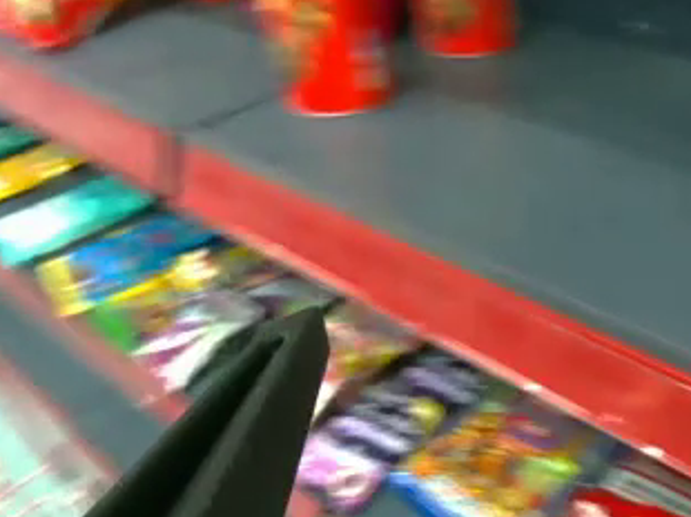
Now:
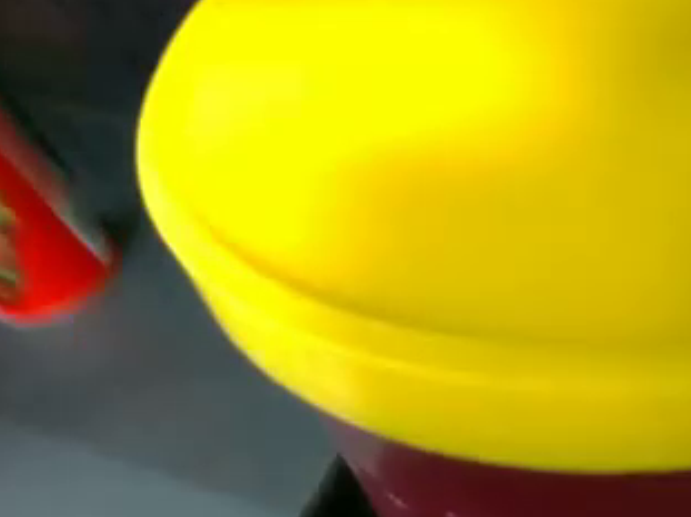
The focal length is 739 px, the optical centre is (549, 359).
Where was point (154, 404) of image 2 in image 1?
[530, 98]
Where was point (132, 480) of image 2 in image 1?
[517, 122]
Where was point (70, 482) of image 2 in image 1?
[478, 117]
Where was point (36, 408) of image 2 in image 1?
[455, 90]
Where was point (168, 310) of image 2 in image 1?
[537, 66]
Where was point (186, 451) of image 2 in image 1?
[551, 116]
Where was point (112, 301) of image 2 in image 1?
[501, 59]
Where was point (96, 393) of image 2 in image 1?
[493, 90]
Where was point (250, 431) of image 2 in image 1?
[592, 115]
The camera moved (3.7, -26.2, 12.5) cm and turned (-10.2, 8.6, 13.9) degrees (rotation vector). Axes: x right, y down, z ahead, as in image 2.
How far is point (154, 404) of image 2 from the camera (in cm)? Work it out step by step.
Same point in image 1: (530, 98)
Lens distortion: small
Without the rotation = (530, 98) rotated by (10.2, -8.6, -13.9) degrees = (325, -40)
Shift in y = -40 − 404 = -444 px
Pixels from centre = -40 − 359 = -399 px
Depth = (focal length × move down − pixels from centre × move ahead) / shift = (739 × (-26.2) − (-399) × 12.5) / (-444) = (-19361.8 − (-4987.5)) / (-444) = -14374.3 / (-444) = 32.4 cm
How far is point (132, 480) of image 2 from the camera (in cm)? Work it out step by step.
Same point in image 1: (517, 122)
Lens distortion: small
Without the rotation = (517, 122) rotated by (10.2, -8.6, -13.9) degrees = (319, -10)
Shift in y = -10 − 480 = -490 px
Pixels from centre = -10 − 359 = -369 px
Depth = (focal length × move down − pixels from centre × move ahead) / shift = (739 × (-26.2) − (-369) × 12.5) / (-490) = (-19361.8 − (-4612.5)) / (-490) = -14749.3 / (-490) = 30.1 cm
